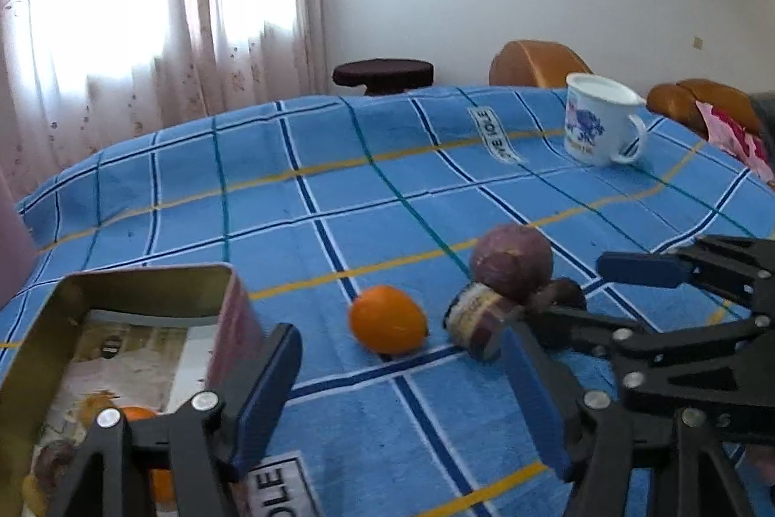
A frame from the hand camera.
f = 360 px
- the orange at (386, 318) est. width: 3.9 centimeters
- the orange at (386, 318) distance from lens: 17.3 centimeters
